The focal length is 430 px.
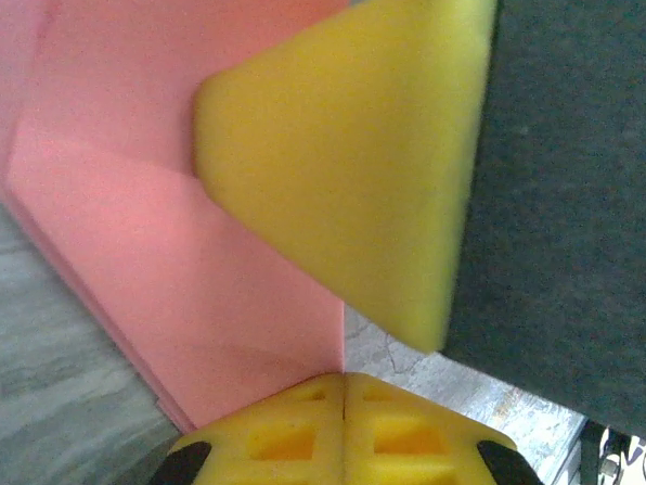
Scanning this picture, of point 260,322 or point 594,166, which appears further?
point 260,322

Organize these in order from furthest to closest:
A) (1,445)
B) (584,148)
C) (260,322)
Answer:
1. (260,322)
2. (1,445)
3. (584,148)

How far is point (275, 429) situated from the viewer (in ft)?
0.233

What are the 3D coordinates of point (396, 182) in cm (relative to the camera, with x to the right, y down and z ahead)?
(0.6, -0.5, 3.7)

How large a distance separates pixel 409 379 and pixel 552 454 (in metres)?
0.160

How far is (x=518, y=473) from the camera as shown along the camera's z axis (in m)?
0.055

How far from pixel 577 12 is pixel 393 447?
6.6 centimetres

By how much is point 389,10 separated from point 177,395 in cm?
6.2

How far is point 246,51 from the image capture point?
6.4 cm

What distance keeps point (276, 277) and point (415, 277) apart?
1.62 inches

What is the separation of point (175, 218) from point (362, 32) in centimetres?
3.9

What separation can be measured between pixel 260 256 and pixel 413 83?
4.5 centimetres

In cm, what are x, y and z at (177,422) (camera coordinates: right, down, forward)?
(-2.4, 2.9, 7.0)

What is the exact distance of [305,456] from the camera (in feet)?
0.229

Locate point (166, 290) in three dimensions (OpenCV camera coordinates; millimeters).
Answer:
(-23, 7, 64)

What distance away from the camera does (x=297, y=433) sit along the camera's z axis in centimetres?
7.1

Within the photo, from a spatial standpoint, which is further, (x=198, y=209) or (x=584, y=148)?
(x=198, y=209)

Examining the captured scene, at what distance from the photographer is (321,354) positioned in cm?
8.6

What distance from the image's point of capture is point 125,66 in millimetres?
54

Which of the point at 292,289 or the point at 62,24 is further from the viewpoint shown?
the point at 292,289

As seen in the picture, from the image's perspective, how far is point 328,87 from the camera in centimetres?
4.0

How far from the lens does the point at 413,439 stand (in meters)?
0.071

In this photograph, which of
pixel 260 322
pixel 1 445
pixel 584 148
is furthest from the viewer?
pixel 260 322
